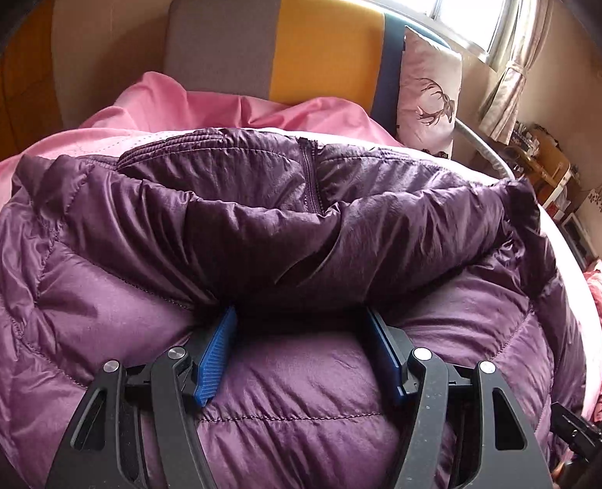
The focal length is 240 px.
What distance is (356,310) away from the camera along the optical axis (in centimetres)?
10.7

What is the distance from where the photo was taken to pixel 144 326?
7.8cm

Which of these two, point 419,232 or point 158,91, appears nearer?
point 419,232

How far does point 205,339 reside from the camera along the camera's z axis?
78 millimetres

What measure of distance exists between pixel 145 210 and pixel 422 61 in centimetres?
97.4

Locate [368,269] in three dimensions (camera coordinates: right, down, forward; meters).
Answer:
(0.028, 0.010, 0.096)

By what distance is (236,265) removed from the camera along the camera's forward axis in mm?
92

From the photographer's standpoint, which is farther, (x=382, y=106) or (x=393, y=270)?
(x=382, y=106)

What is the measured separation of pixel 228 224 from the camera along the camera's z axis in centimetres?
8.9

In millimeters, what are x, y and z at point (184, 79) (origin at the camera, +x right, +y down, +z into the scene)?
(-397, -568, 597)

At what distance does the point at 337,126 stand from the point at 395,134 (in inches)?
12.36

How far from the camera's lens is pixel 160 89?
509 mm

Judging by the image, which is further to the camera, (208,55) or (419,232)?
(208,55)

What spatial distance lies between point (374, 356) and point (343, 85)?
0.903 m

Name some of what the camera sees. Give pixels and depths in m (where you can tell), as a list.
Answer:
- window (473, 13)
- zip (308, 176)
- purple puffer jacket (299, 230): 0.090 m

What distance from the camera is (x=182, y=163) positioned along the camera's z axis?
111 millimetres

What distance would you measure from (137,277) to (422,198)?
0.136 metres

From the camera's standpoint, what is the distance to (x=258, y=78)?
2.168 ft
